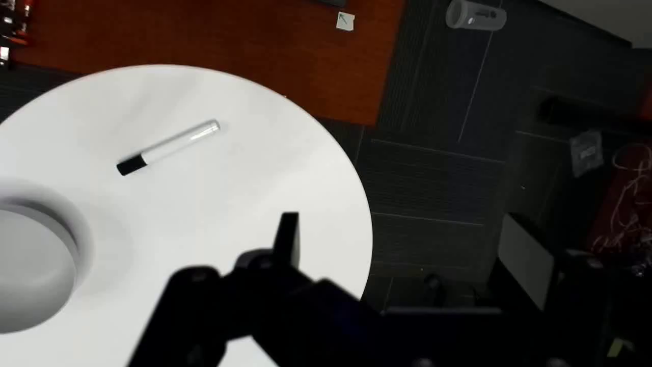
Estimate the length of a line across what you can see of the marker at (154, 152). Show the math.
Real size ~ 14.1 cm
Endpoints: (118, 170), (218, 122)
Apparent size = sqrt((218 - 118)**2 + (170 - 122)**2) = 111 px
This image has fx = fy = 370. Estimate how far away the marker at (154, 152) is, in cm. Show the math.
Depth = focal length * real size / apparent size = 370 * 14.1 / 111 = 47.0 cm
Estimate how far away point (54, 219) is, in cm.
50.4
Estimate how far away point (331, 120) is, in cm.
134.9
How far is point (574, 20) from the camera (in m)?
1.485
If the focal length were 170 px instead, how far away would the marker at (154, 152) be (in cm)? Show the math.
Depth = focal length * real size / apparent size = 170 * 14.1 / 111 = 21.6 cm
